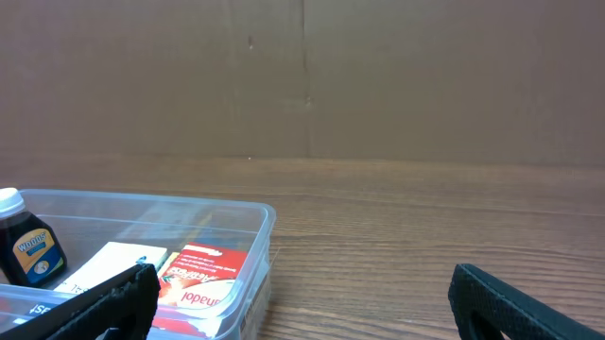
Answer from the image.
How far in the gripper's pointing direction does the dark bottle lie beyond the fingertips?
18.8 cm.
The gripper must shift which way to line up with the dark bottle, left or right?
Left.
